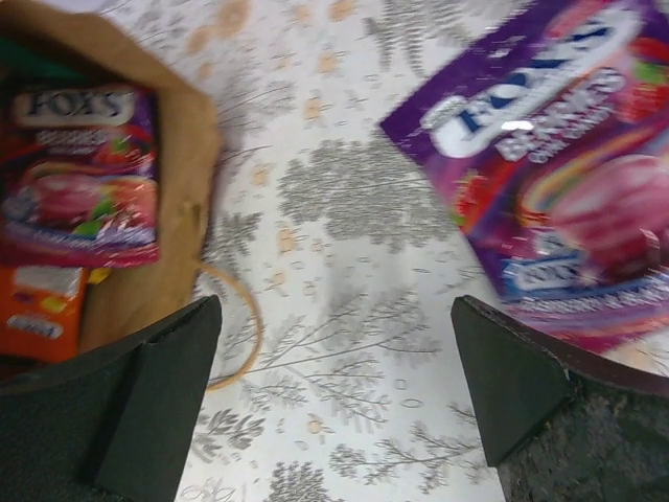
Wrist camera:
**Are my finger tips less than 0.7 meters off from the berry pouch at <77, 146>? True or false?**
True.

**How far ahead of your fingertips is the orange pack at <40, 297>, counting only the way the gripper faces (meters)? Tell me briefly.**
Around 0.11 meters forward.

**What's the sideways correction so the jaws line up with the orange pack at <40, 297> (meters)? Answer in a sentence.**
It's 0.26 meters left.

